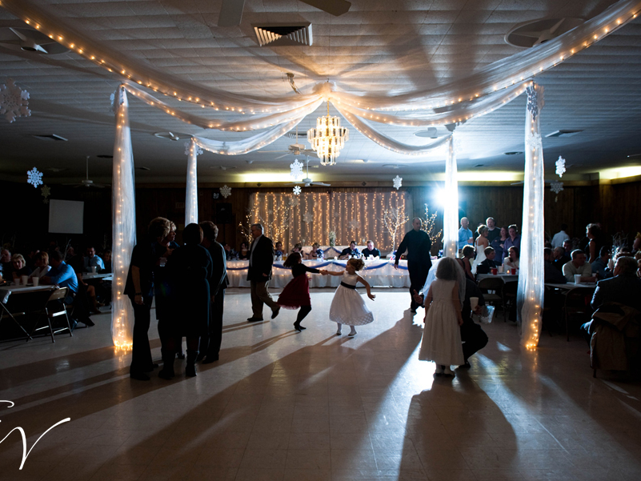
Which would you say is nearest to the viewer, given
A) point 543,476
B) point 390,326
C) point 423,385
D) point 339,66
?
point 543,476

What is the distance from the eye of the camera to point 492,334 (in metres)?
6.17

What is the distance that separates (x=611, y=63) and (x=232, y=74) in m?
4.46

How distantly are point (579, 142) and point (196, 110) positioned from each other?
8.17m

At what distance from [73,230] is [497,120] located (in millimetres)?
13419

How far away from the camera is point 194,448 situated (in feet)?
9.28

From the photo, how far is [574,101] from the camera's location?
259 inches

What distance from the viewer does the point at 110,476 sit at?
2.50m

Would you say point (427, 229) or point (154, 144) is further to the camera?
point (427, 229)

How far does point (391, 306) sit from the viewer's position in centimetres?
828

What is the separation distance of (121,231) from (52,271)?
236 centimetres

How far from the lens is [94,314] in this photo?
302 inches

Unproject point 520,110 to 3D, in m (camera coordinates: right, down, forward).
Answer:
(3.20, -2.08, 7.13)

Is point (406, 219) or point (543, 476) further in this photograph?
point (406, 219)

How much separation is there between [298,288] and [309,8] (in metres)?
3.70

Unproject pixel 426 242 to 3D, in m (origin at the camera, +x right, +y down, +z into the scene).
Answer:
(1.82, 0.03, 7.59)

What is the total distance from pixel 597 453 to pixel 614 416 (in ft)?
2.40

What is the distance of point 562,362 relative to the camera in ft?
15.6

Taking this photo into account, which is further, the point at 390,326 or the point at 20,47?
the point at 390,326

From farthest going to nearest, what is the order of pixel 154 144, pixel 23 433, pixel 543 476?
pixel 154 144 > pixel 23 433 > pixel 543 476

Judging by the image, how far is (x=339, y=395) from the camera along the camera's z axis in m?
3.77

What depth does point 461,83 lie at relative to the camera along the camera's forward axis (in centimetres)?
472

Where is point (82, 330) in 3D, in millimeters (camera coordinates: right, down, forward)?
(-3538, 1335, 6487)
